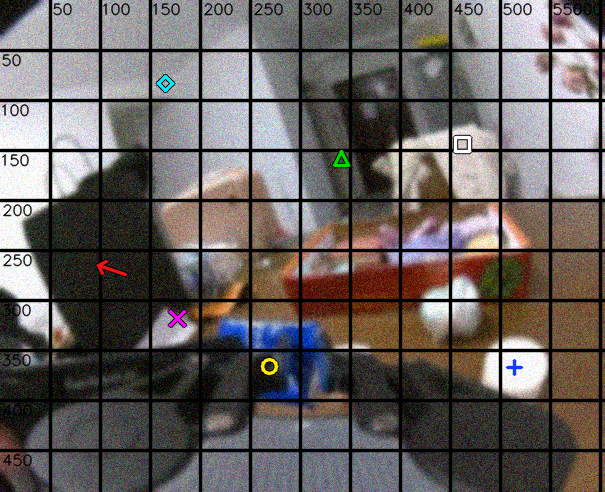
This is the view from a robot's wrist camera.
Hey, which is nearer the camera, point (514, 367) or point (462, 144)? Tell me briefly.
Point (514, 367).
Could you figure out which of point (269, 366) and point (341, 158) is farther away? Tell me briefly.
Point (341, 158) is deeper.
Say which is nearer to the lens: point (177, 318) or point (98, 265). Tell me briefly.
That's point (98, 265).
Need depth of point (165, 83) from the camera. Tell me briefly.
Depth: 2.721m.
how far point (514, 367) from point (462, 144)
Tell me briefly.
roughly 1.120m
